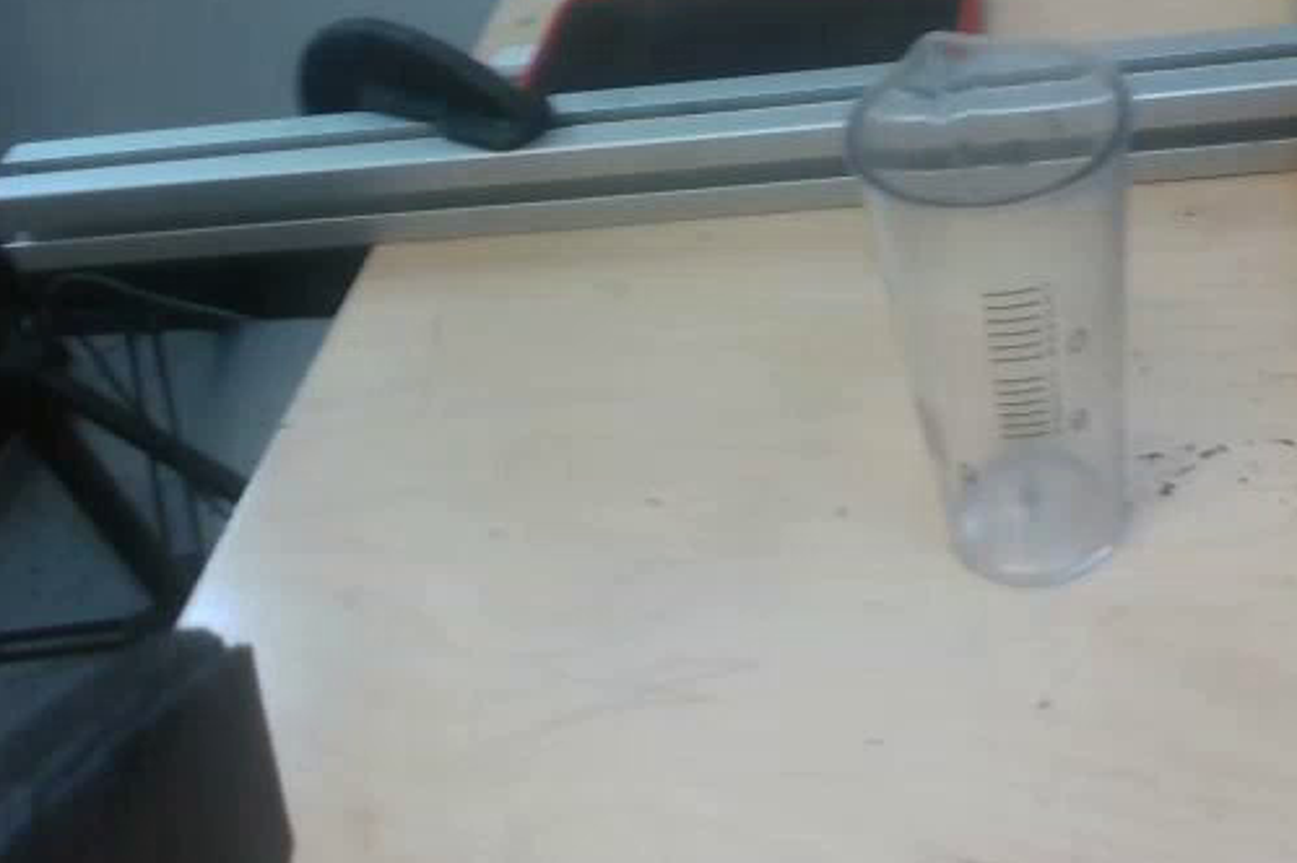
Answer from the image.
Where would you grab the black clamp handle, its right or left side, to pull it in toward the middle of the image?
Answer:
right
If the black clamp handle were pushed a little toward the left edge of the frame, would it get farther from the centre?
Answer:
yes
